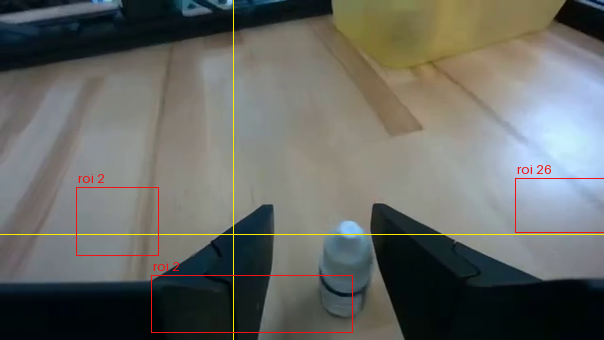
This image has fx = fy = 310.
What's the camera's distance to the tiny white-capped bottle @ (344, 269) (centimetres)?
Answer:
roughly 9.4 cm
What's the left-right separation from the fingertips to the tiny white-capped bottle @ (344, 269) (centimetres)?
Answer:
right 0.2 cm
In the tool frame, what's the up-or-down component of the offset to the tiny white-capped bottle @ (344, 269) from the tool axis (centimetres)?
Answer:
down 0.6 cm
